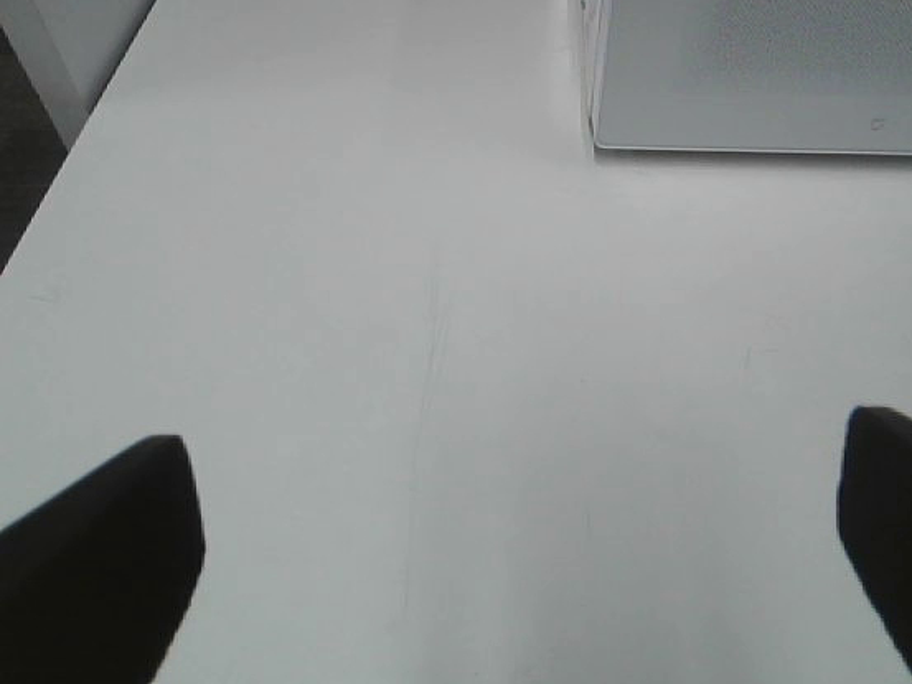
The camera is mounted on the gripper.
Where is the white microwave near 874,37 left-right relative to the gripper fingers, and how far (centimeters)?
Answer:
Best guess: 20.6 cm right.
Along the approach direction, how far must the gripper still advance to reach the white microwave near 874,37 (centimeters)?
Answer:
38.4 cm from the fingertips.
